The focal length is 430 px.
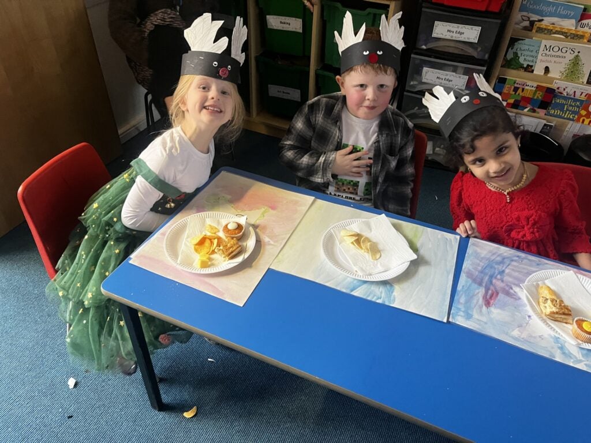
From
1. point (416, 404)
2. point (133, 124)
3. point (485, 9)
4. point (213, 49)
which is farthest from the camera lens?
point (133, 124)

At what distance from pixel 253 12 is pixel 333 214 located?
1688 mm

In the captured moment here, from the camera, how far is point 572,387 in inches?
33.2

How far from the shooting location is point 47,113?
2.06 metres

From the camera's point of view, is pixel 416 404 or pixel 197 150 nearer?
pixel 416 404

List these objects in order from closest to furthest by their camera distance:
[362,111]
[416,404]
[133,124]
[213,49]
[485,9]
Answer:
[416,404], [213,49], [362,111], [485,9], [133,124]

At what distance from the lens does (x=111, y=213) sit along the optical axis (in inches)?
48.7

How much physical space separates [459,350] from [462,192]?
674mm

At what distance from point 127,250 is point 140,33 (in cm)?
122

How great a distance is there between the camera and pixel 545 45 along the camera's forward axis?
2088mm

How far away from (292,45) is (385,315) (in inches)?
77.9

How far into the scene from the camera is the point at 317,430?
57.0 inches

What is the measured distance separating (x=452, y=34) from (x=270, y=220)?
154cm

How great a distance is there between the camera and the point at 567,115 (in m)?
2.21

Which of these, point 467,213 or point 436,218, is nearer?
point 467,213

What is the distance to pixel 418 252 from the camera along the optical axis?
1.13 metres

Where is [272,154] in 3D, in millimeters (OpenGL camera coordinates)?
(-144, 422, -2730)

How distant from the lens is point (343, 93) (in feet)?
4.79

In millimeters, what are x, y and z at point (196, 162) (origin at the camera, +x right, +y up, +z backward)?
(-283, 169, -1234)

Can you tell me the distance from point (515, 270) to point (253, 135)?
2.11 m

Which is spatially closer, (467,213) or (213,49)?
(213,49)

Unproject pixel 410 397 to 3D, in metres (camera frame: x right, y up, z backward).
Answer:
(0.22, -0.34, -0.82)

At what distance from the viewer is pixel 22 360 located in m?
1.60
